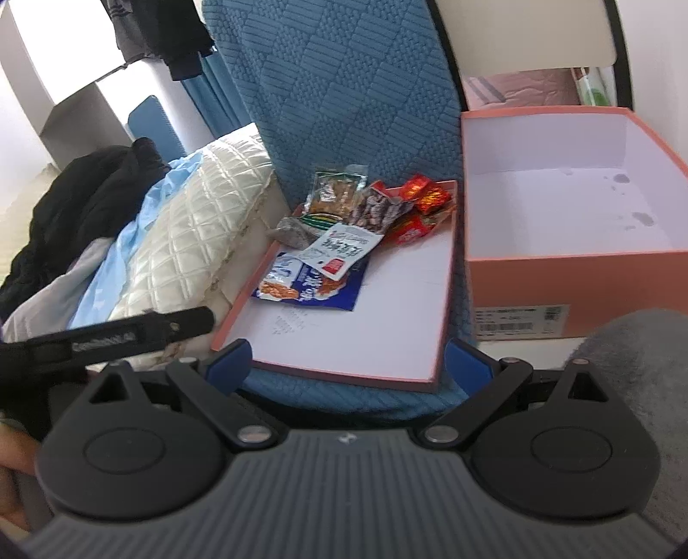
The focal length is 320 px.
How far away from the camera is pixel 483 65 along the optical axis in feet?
1.286

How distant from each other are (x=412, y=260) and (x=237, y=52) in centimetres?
45.0

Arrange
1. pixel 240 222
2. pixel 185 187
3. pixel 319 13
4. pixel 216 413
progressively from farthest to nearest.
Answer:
pixel 185 187 → pixel 240 222 → pixel 319 13 → pixel 216 413

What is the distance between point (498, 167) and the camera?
18.63 inches

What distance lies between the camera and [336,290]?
0.450m

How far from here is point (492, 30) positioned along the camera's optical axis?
1.144 ft

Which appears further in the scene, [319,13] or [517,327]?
[319,13]

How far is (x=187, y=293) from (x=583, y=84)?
1139 millimetres

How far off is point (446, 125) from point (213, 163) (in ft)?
1.747

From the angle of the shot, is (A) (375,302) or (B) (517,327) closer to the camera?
(B) (517,327)

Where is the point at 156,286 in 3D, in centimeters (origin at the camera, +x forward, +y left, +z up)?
(39.7, 27.2, -2.6)

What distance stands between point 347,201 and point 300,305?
206mm

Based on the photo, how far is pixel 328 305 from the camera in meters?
0.430

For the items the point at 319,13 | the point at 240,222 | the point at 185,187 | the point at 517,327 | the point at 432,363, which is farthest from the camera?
the point at 185,187

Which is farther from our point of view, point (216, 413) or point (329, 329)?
point (329, 329)

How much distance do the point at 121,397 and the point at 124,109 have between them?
2295mm

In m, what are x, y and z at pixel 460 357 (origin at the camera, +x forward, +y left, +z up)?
(0.114, -0.043, -0.034)

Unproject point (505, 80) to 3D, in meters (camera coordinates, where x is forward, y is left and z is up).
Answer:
(0.809, -0.505, 0.604)

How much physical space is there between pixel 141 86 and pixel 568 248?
2.464 metres

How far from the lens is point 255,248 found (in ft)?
1.723

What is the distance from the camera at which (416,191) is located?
504 millimetres

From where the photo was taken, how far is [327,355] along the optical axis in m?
0.385

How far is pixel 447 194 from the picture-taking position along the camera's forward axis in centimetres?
45.3
